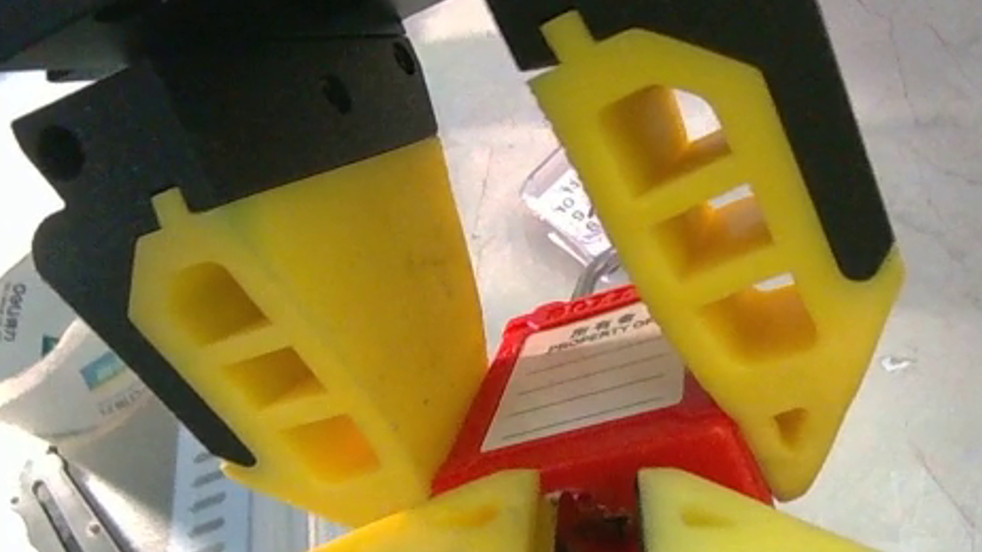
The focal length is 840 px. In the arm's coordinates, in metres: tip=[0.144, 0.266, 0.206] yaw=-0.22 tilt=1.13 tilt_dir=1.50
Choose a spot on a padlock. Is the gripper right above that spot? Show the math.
Padlock: at (585, 402)
Going straight down, the gripper lands at: (587, 517)
Gap right in the image: about -0.001 m
Gap up in the image: about 0.015 m
Image right, in the arm's axes = (cos(yaw), sin(yaw)) = (cos(-0.22), sin(-0.22)) = (0.976, -0.218)
Image up, in the arm's axes = (-sin(yaw), cos(yaw)) = (0.218, 0.976)
Move = gap right * image right + gap up * image up = -0.001 * (0.976, -0.218) + 0.015 * (0.218, 0.976) = (0.002, 0.015) m
Target = tip + move = (0.144, 0.266) + (0.002, 0.015) = (0.146, 0.281) m
Distance to move = sqrt(0.002^2 + 0.015^2) = 0.015 m
Lined up (within 0.02 m)? 0.015 < 0.02, so yes
